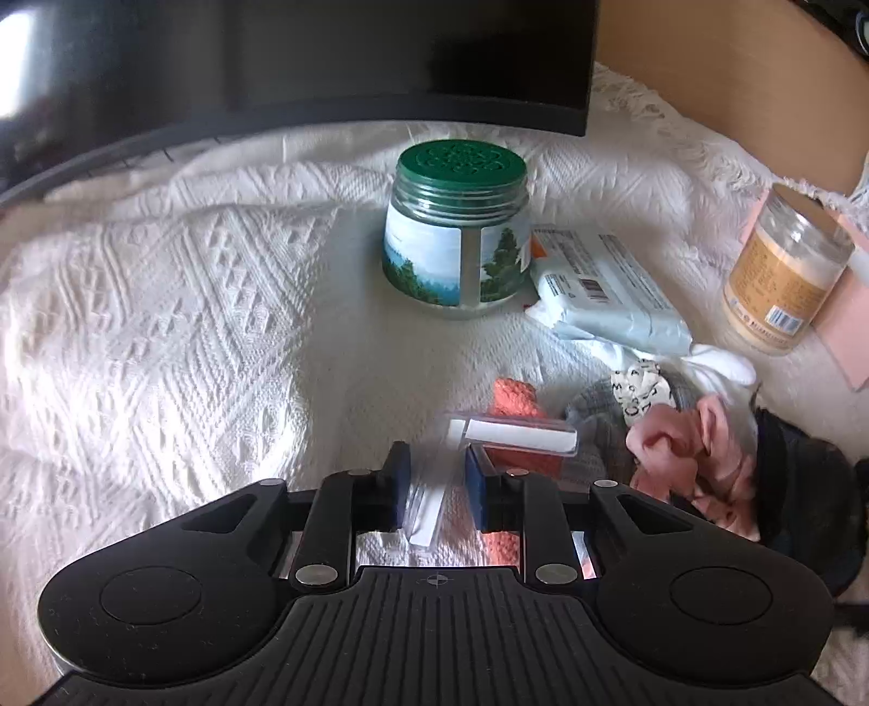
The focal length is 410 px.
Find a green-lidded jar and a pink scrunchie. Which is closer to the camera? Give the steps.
Green-lidded jar: at (457, 241), depth ≈ 18.5 cm
Pink scrunchie: at (680, 449), depth ≈ 13.1 cm
Depths: 13.1 < 18.5
Closer: pink scrunchie
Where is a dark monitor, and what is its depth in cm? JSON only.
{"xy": [251, 64], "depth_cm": 19.8}
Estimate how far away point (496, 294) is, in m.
0.209
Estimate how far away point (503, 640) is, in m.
0.047
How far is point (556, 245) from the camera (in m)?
0.244
